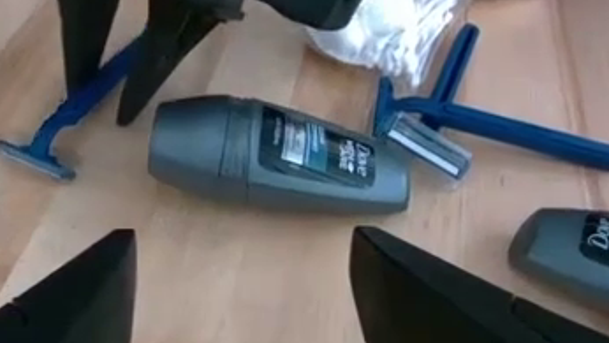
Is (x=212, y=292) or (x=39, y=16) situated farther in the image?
(x=39, y=16)

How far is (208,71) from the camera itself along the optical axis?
308 millimetres

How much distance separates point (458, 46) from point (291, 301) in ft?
0.589

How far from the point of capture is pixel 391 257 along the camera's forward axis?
9.5 cm

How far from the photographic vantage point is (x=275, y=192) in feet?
0.753

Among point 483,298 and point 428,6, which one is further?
point 428,6

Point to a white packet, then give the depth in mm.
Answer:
(400, 6), 326 mm

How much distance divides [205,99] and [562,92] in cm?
19.4

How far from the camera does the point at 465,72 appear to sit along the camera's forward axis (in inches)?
12.83

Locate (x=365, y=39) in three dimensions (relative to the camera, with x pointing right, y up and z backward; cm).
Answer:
(3.0, 7.0, -31.3)

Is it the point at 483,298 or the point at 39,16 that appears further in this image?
the point at 39,16

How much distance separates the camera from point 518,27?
0.358m

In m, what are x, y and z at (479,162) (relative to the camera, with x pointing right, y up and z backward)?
(0.079, 0.004, -0.285)

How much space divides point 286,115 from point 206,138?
0.119 ft

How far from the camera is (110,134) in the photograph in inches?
10.65

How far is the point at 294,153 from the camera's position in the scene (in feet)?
0.759

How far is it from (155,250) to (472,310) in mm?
178

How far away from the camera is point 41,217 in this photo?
23.6cm
